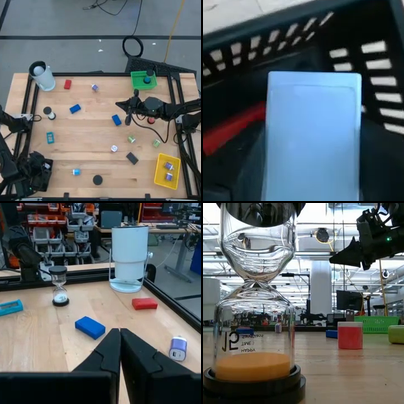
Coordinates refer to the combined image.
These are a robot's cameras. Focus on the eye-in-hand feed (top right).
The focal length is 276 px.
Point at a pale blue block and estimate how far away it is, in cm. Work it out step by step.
Position in the image: (312, 136)
Endpoints: (266, 150), (359, 152)
Apparent size = sqrt((359 - 266)^2 + (152 - 150)^2) = 93 px
Physical size ≈ 3.2 cm
Depth = focal length * physical size / apparent size = 276 * 3.2 / 93 = 9.5 cm
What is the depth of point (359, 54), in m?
0.12
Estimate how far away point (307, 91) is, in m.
0.09
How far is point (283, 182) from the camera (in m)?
0.09
